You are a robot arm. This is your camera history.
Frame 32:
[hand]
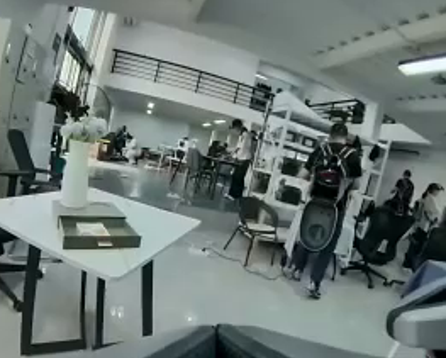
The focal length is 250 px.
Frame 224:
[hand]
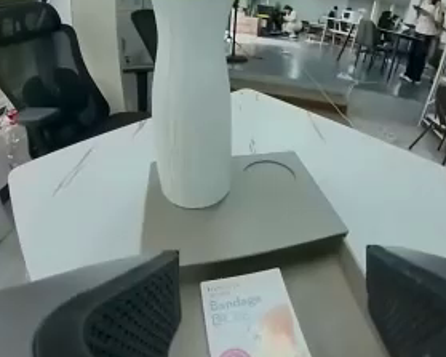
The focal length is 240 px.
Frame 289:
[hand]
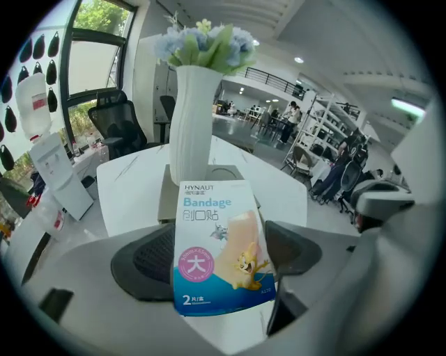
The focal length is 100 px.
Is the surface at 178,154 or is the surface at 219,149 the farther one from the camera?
The surface at 219,149
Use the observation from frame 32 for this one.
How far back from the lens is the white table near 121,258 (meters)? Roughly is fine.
About 0.7 m
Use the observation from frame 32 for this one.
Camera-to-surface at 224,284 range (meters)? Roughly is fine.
About 2.2 m
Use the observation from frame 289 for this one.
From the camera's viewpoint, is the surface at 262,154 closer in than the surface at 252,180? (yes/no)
No
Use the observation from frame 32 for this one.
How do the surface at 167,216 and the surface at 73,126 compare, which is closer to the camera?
The surface at 73,126
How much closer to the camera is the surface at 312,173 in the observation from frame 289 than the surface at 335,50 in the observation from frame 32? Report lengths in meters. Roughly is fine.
1.4 m
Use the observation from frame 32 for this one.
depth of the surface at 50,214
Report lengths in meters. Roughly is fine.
About 0.8 m
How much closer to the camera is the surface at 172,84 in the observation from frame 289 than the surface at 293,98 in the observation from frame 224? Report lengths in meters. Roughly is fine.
1.2 m
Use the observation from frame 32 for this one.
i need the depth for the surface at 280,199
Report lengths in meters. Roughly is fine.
About 3.5 m
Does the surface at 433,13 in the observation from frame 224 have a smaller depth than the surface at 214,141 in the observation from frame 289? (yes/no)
No
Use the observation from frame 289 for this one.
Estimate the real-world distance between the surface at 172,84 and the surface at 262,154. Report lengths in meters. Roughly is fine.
About 2.5 m
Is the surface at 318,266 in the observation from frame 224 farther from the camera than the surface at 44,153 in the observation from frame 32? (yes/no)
No
